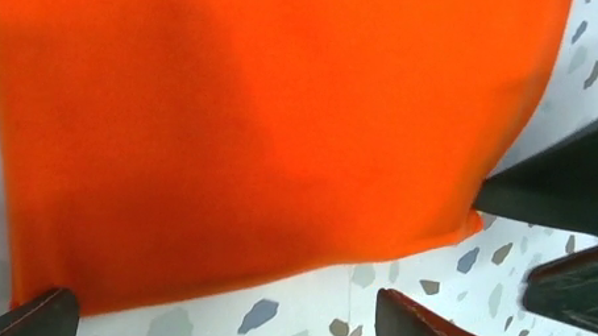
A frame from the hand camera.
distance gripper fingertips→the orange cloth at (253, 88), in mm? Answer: 63mm.
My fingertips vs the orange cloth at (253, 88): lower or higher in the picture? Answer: Lower.
